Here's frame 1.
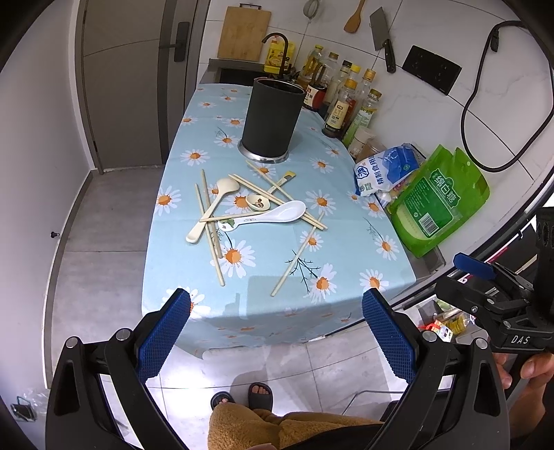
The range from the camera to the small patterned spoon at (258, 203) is 36.3 cm.
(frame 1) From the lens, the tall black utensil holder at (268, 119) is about 36.9 cm away.
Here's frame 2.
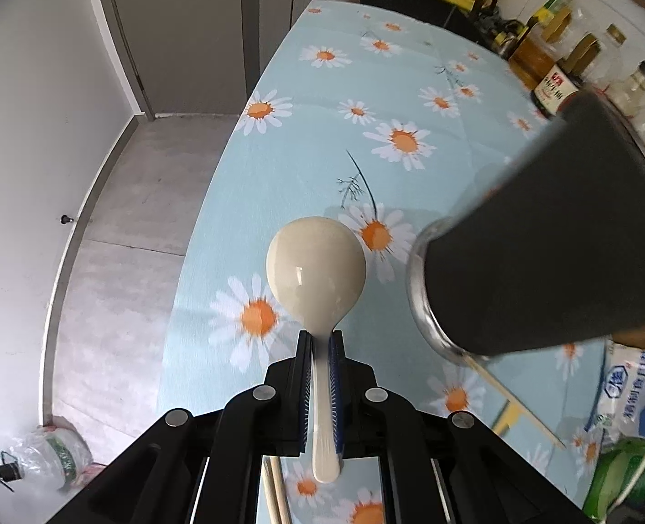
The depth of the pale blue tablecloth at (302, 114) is 23.0 cm.
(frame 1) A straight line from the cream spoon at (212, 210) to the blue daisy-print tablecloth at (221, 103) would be 48.1 cm long.
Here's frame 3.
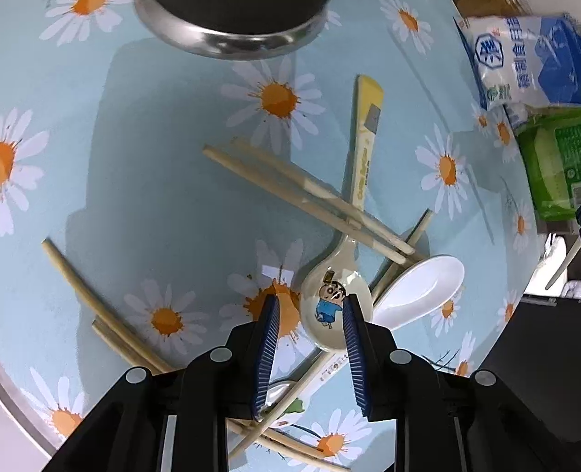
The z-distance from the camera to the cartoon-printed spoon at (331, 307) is 14.0 cm.
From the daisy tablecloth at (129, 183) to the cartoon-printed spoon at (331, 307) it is 11.2 cm.
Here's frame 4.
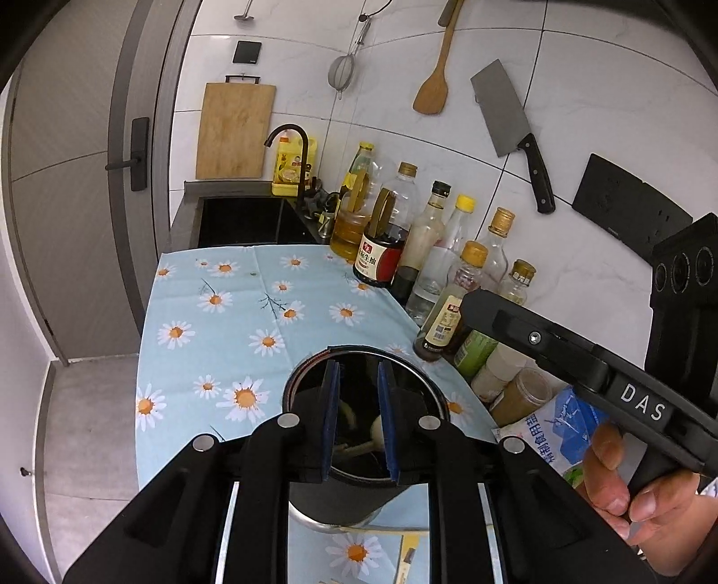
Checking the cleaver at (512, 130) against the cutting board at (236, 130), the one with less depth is the cleaver.
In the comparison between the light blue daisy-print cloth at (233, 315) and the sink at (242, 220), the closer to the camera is the light blue daisy-print cloth.
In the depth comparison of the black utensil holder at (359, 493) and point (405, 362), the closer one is the black utensil holder at (359, 493).
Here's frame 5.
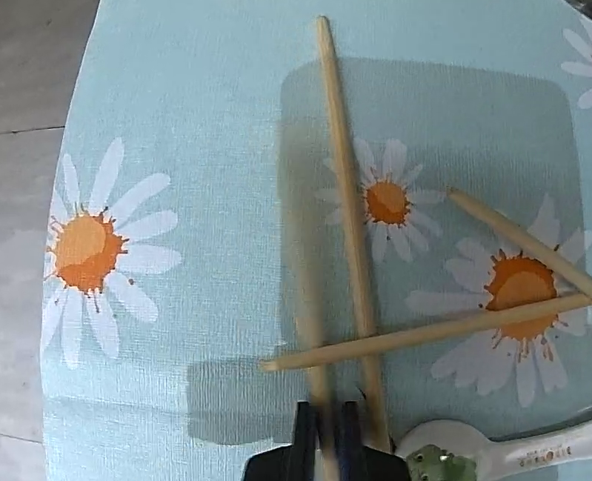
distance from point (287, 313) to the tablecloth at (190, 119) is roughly 6.6 cm
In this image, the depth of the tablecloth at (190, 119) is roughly 13.5 cm.
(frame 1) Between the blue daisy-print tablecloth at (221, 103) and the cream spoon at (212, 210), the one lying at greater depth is the blue daisy-print tablecloth.
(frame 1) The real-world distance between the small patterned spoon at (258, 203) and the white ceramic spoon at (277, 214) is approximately 4.1 cm.
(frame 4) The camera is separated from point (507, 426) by 31.9 cm.
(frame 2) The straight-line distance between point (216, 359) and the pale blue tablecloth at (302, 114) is 21.1 cm.
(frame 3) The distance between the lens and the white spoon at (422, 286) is 14.8 cm.
